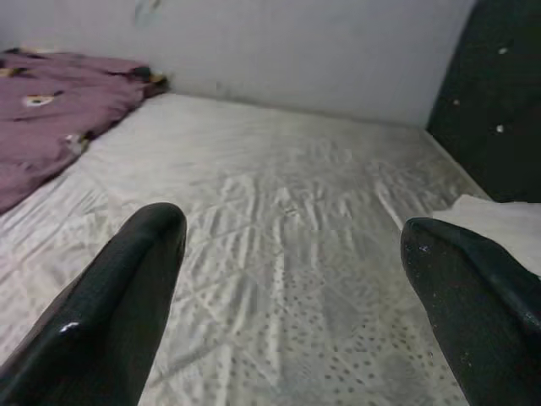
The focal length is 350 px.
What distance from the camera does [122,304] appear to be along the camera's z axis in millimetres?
63

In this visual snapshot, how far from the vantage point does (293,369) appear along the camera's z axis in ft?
1.493

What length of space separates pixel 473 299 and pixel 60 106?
1.194 metres

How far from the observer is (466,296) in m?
0.073

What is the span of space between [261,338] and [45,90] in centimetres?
108.6

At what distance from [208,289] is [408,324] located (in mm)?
324

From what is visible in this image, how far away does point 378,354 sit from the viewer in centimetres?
49.2

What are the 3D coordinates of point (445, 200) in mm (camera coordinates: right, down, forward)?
(462, -4, 910)

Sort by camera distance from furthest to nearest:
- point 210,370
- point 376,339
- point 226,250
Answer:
point 226,250, point 376,339, point 210,370

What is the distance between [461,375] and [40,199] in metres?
0.802

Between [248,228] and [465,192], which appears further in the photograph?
[465,192]

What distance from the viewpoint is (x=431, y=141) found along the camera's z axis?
1.259m

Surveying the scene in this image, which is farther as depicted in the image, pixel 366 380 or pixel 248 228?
pixel 248 228

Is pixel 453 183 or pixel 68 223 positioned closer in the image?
pixel 68 223

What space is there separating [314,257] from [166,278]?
57.9cm

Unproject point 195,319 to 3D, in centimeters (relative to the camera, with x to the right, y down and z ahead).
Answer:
(-10.9, 17.0, 50.1)

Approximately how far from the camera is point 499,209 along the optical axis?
2.027 feet

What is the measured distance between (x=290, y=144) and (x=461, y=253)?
1.035 metres

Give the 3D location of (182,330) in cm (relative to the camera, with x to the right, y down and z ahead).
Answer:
(-12.4, 17.9, 48.3)

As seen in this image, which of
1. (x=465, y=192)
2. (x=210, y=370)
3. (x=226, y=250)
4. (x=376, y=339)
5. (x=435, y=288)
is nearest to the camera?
(x=435, y=288)

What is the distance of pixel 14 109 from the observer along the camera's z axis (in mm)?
976

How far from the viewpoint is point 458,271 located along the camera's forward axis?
0.076m

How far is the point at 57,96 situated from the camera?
1.080m
